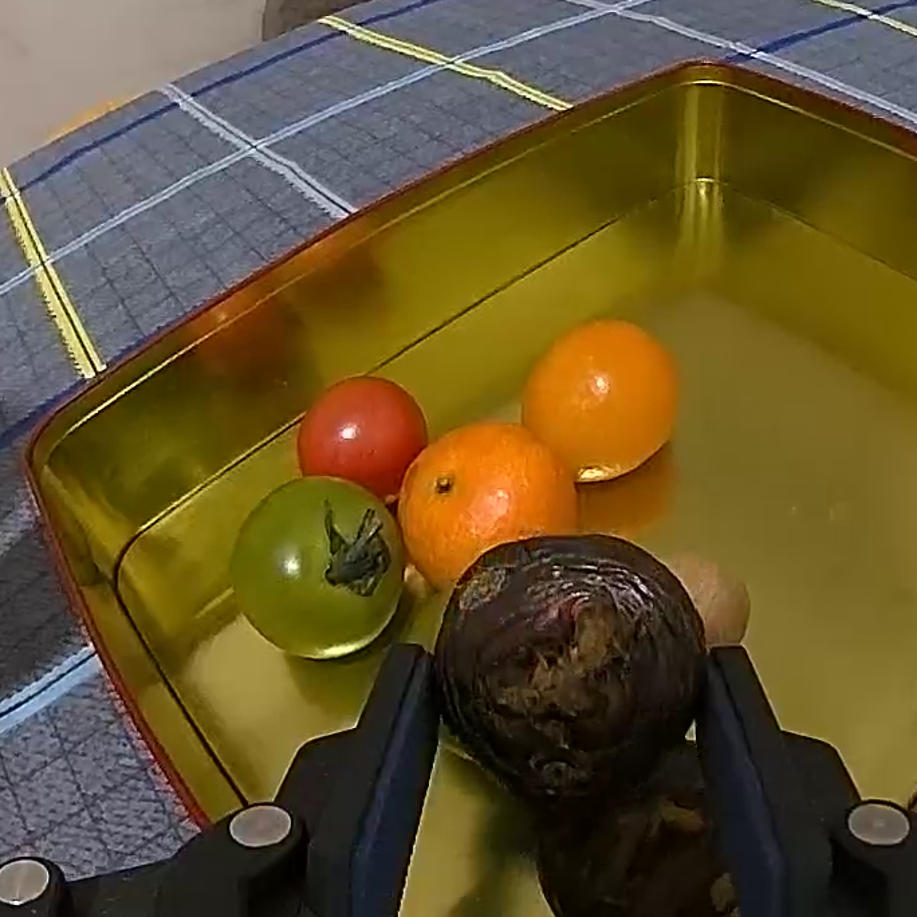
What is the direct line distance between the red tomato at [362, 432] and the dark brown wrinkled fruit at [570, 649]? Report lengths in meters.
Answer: Just about 0.090 meters.
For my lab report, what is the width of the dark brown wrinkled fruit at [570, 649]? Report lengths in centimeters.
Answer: I'd estimate 3.7 centimeters.
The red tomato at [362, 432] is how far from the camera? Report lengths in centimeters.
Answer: Roughly 17.5 centimeters from the viewpoint.
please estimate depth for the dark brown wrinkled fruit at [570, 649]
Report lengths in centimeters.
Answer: The camera is 10.2 centimeters from the dark brown wrinkled fruit at [570, 649].
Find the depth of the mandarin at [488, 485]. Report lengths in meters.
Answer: It's roughly 0.158 meters from the lens.
